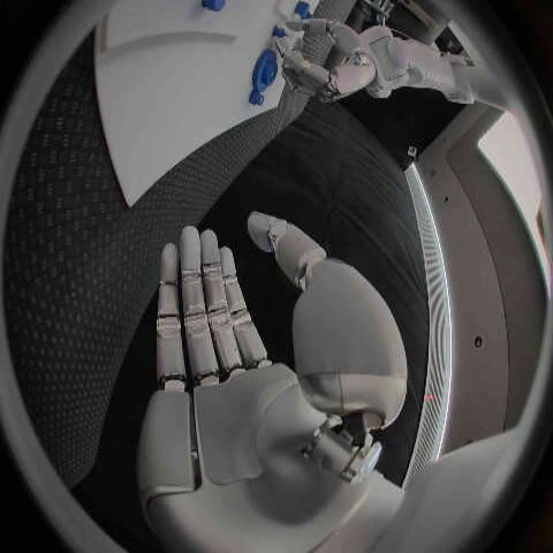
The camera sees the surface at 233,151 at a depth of 271 mm.
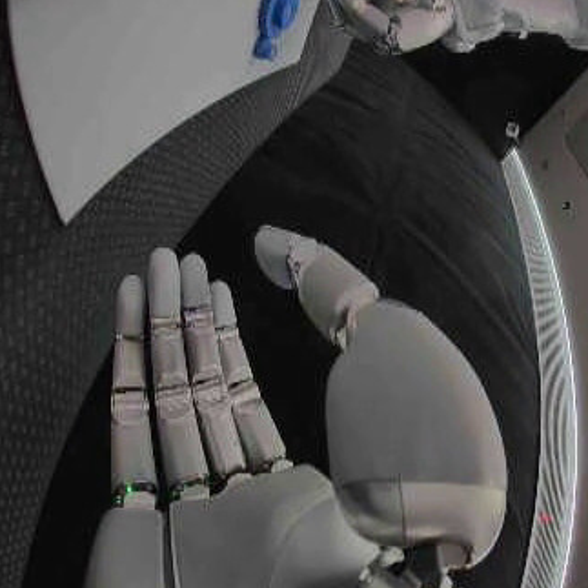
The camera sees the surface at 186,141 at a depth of 216 mm.
